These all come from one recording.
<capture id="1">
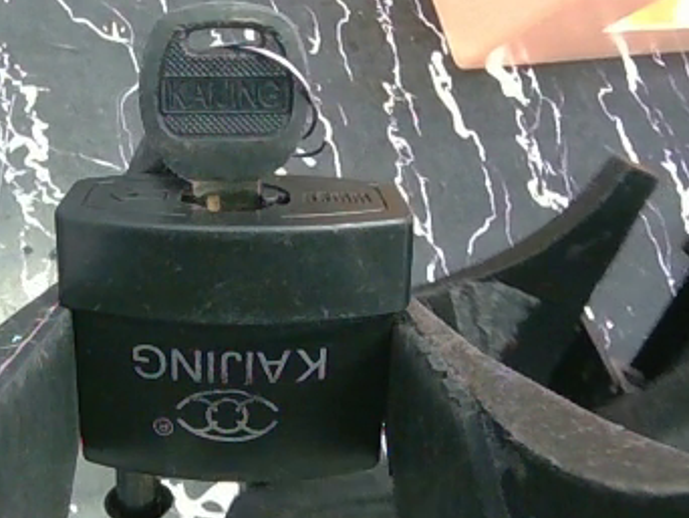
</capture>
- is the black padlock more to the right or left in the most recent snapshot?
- Left.
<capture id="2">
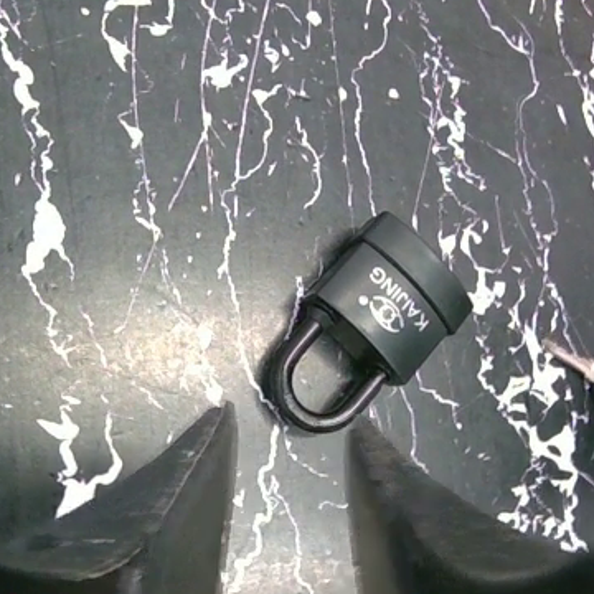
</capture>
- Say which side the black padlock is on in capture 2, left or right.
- Right.
